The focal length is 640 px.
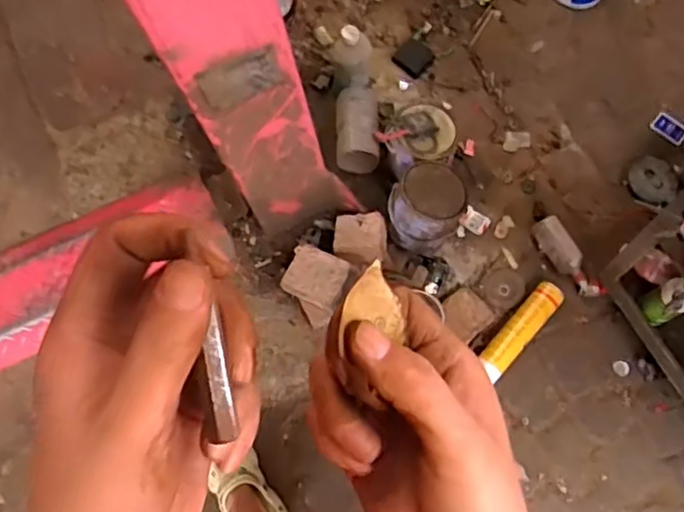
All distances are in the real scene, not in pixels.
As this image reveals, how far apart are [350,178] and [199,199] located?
354mm

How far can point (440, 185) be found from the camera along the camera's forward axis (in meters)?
1.385

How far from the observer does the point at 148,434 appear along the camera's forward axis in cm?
21.0

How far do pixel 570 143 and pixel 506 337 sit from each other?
535mm

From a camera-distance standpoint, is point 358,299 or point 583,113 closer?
point 358,299

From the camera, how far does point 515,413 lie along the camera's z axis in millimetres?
1383

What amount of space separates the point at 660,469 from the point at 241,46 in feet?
3.859

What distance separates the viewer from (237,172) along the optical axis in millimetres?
1241

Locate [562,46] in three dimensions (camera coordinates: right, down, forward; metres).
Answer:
(0.582, -0.548, 1.636)

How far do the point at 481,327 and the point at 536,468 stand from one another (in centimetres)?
31.9

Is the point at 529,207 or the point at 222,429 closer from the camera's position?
the point at 222,429

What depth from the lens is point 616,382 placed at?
1360 mm

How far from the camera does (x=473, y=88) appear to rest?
159.8 centimetres

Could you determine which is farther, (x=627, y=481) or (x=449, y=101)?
(x=449, y=101)

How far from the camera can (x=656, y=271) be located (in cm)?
126.8

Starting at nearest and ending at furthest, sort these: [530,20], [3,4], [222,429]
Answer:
[222,429] < [530,20] < [3,4]

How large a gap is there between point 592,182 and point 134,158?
1.136m

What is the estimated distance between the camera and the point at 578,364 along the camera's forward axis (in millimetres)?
1404

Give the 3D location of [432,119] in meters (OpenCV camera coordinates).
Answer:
(0.208, -0.305, 1.428)

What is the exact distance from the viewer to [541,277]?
1.439 m

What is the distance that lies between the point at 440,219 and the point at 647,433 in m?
0.644

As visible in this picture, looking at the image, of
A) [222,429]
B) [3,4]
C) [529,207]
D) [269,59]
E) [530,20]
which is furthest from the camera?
[3,4]

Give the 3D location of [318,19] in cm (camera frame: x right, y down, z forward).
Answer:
(-5.4, -64.1, 176.8)
